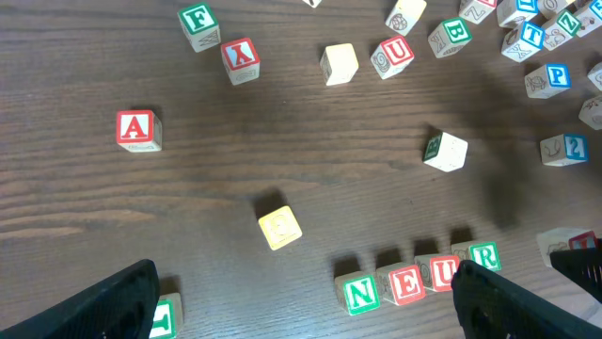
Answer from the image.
The gripper backs away from the green-lettered cube at <198, 18> by moving to the right.
From the yellow-faced cube at <280, 229>, the jaws are off to the right as seen in the photo.
Along the image's vertical axis, the yellow-faced cube at <280, 229> is displaced from the green-lettered cube at <198, 18> in this direction: down.
